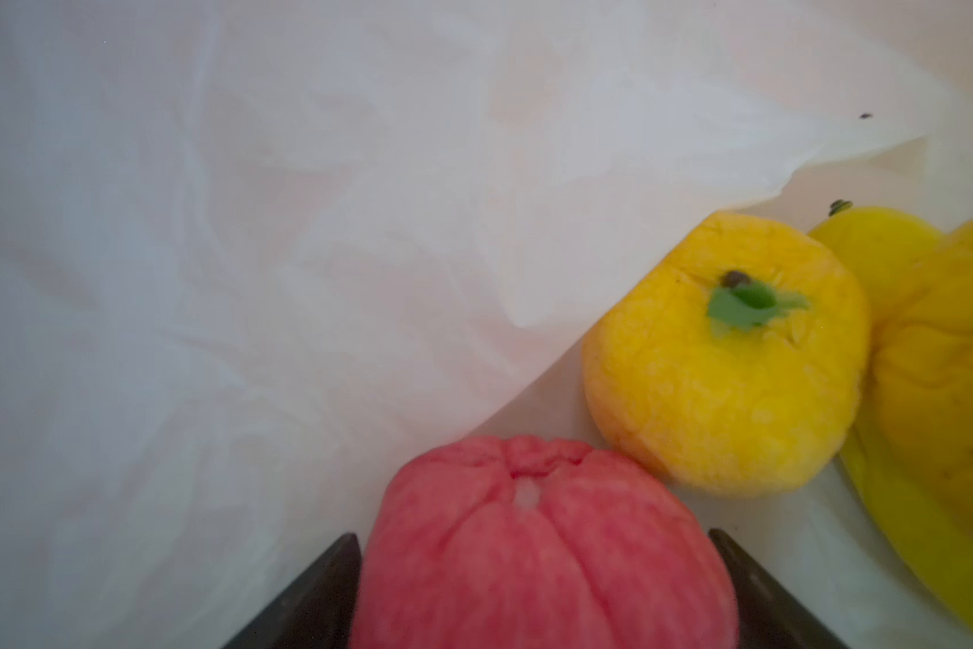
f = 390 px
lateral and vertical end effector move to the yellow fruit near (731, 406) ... right: 4.8 cm / up: 3.2 cm
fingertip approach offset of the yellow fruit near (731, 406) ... 1.1 cm
